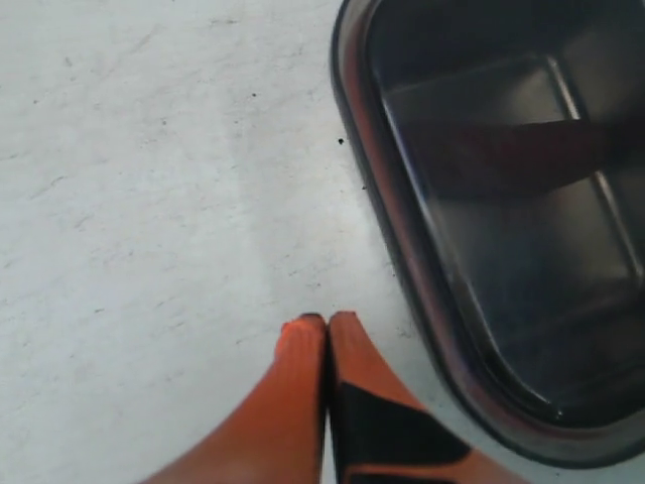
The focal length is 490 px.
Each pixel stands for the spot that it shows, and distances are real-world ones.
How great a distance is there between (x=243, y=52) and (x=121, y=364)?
0.430ft

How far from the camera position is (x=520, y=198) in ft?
0.700

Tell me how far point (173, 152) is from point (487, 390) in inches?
5.54

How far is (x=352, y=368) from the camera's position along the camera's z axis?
8.9cm

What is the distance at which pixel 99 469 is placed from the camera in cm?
17.3

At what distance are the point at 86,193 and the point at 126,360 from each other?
6.4 cm

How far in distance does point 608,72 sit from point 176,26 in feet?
0.595

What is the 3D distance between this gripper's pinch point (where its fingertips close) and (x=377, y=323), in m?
0.080

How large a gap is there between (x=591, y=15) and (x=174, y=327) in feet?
0.679

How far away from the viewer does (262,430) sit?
0.071 meters

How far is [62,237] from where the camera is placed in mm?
185

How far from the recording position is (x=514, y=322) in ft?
0.673

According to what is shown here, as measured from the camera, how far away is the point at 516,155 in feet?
0.641

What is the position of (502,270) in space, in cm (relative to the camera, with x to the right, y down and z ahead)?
(7.6, 2.2, 20.9)

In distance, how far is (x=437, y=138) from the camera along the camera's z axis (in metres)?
0.198

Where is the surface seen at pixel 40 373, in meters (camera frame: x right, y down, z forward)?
(-0.098, 0.054, 0.175)

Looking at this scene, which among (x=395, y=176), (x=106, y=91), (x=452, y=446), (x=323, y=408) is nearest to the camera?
(x=452, y=446)

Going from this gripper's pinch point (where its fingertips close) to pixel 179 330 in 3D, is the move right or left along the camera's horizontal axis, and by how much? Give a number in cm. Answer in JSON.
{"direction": "left", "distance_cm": 5.4}

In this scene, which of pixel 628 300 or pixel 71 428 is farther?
pixel 628 300

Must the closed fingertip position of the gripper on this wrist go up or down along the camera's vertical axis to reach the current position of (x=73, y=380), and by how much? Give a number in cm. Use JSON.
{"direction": "down", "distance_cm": 2.5}

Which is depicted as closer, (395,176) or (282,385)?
(282,385)

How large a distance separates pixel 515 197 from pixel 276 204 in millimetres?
101

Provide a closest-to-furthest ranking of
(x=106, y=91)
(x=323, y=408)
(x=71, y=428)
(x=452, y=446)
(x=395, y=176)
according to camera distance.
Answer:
1. (x=452, y=446)
2. (x=323, y=408)
3. (x=395, y=176)
4. (x=71, y=428)
5. (x=106, y=91)

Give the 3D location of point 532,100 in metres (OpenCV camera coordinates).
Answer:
(0.095, -0.053, 0.225)

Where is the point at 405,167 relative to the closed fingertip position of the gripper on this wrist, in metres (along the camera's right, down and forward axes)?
(0.023, -0.047, 0.028)

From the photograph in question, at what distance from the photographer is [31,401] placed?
17.3 centimetres

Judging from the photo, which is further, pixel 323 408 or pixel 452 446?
pixel 323 408
